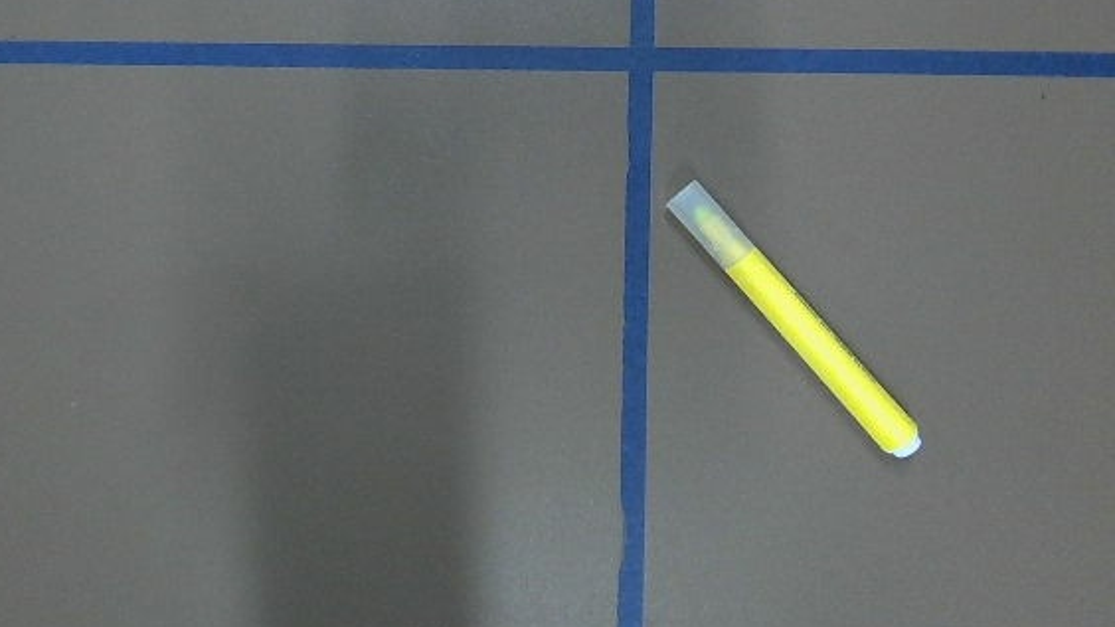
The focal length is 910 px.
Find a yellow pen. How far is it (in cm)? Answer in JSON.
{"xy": [700, 214], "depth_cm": 36.1}
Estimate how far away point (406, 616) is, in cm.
36.7
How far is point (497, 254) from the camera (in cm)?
37.4
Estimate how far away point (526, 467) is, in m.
0.368
